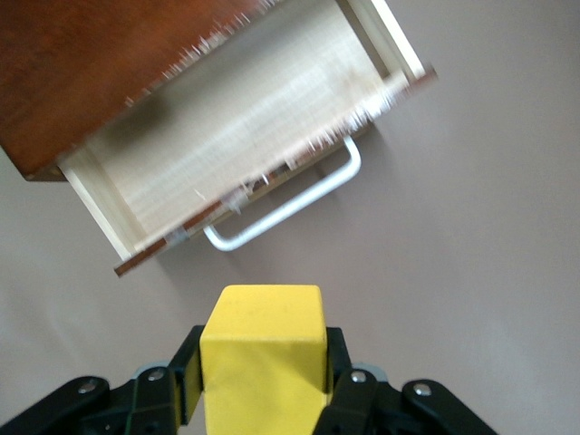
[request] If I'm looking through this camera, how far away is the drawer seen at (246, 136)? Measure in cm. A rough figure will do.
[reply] The drawer seen at (246, 136) appears at a camera distance of 36 centimetres.
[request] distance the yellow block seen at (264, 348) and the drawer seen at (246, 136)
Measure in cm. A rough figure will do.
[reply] The distance separating the yellow block seen at (264, 348) and the drawer seen at (246, 136) is roughly 26 centimetres.
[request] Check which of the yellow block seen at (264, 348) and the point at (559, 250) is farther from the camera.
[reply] Of the yellow block seen at (264, 348) and the point at (559, 250), the more distant from the viewpoint is the point at (559, 250).
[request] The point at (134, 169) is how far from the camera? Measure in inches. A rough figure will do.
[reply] The distance from the camera to the point at (134, 169) is 15 inches.
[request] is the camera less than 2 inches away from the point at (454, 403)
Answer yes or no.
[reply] no
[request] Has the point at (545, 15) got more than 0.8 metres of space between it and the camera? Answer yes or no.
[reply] no
